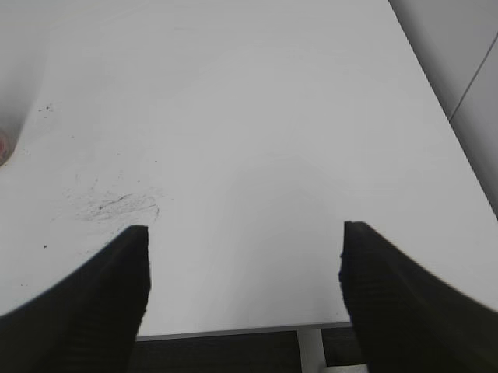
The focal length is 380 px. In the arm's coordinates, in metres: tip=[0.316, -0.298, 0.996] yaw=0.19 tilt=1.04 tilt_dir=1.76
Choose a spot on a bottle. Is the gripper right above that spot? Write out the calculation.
Bottle: pixel (4, 147)
Where the gripper would land: (241, 367)
Gap right in the image ≈ -0.269 m
Gap up in the image ≈ 0.232 m
Image right, in the arm's axes = (cos(yaw), sin(yaw)) = (cos(0.19), sin(0.19)) = (0.982, 0.189)
Image up, in the arm's axes = (-sin(yaw), cos(yaw)) = (-0.189, 0.982)
Move = gap right × image right + gap up × image up = -0.269 × (0.982, 0.189) + 0.232 × (-0.189, 0.982) = (-0.308, 0.177) m
Goal = tip + move = (0.316, -0.298) + (-0.308, 0.177) = (0.008, -0.121) m
Distance to move = √((-0.308)² + 0.177²) = 0.355 m
Lined up (within 0.02 m)? 0.355 ≥ 0.02, so no
